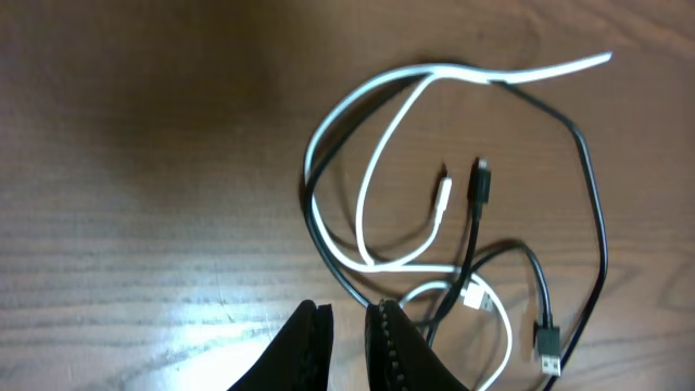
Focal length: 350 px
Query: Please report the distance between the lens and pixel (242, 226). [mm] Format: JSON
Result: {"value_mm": 169}
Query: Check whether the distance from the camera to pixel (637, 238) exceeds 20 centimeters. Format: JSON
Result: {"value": true}
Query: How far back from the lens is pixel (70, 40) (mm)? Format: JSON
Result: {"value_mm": 137}
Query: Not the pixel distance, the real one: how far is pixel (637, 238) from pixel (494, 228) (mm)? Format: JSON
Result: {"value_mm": 165}
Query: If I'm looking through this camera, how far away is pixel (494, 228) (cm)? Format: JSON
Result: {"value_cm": 23.3}
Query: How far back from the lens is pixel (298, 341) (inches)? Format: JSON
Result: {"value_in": 2.8}
